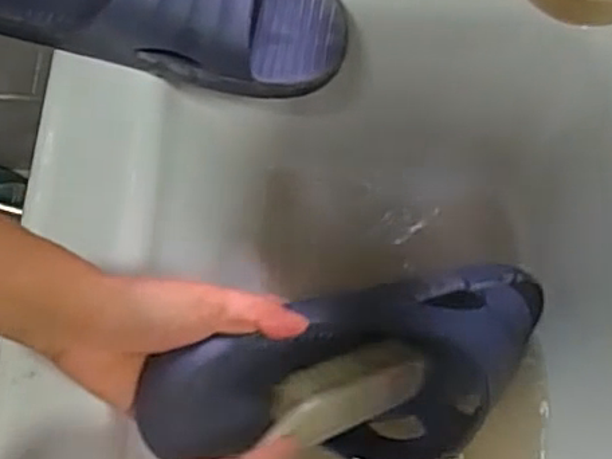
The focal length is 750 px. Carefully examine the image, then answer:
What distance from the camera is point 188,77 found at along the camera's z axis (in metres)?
0.473

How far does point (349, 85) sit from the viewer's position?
0.567m

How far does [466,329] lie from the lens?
17.08 inches

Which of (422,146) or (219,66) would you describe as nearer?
(219,66)

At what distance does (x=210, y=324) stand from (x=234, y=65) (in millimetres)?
171

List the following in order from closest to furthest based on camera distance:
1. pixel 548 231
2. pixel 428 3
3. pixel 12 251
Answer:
pixel 12 251, pixel 428 3, pixel 548 231

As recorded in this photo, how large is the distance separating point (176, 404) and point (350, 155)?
10.64 inches

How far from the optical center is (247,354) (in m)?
0.391

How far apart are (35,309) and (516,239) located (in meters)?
0.382

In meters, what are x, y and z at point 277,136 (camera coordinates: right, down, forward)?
(-0.022, -0.072, 0.574)

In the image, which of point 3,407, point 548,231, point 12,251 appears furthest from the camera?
point 548,231

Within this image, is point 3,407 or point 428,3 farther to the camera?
point 428,3

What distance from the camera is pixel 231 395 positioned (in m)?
0.407

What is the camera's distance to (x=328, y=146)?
584 mm

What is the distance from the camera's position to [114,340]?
0.359 meters

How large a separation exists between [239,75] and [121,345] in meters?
0.191

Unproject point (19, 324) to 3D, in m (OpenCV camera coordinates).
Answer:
(-0.137, 0.045, 0.352)

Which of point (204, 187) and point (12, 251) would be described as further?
point (204, 187)

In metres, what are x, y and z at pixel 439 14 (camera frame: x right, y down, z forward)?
(0.096, -0.156, 0.540)

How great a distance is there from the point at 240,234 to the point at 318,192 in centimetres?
7.0

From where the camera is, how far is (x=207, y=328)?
0.371 metres

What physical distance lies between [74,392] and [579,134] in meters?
0.399

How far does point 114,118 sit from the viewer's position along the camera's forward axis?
54.3 centimetres
